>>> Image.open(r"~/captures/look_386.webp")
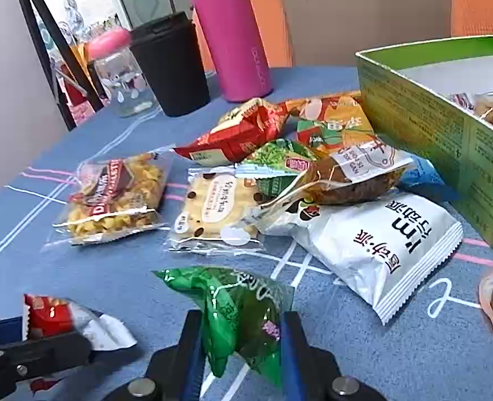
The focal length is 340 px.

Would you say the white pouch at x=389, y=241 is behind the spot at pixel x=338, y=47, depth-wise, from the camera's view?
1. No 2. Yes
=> 1.
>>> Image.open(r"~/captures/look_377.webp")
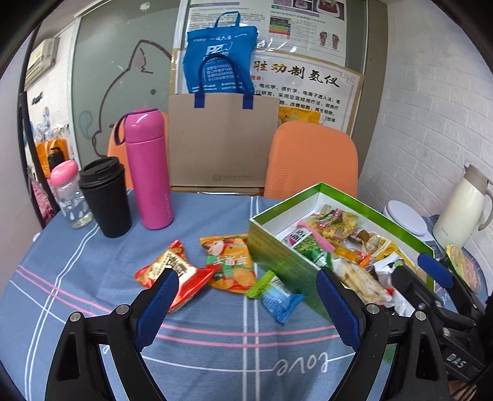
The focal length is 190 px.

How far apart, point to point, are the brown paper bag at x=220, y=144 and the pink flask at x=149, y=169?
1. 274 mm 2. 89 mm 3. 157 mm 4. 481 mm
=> 4.
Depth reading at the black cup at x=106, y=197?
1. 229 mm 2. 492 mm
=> 1.
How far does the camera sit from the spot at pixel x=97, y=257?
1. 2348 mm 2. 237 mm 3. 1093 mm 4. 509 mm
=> 2.
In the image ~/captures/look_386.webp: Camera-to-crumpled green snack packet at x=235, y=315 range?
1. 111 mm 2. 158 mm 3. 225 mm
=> 1.
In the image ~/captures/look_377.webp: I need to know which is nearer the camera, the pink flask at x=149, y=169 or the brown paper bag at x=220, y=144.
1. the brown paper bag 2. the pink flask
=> 2.
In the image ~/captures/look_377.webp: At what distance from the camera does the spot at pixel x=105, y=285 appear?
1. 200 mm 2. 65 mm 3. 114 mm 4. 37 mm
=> 1.
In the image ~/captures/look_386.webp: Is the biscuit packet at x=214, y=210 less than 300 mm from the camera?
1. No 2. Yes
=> 2.
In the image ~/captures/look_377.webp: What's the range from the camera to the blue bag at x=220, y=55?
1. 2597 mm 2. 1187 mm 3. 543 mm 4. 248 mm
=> 3.
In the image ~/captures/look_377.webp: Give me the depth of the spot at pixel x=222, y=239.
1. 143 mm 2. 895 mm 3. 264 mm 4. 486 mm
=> 3.
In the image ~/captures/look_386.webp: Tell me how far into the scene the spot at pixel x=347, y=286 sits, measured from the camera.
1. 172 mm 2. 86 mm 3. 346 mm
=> 1.
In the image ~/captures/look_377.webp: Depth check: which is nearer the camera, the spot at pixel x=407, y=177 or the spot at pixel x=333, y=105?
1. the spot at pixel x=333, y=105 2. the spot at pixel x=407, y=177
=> 2.
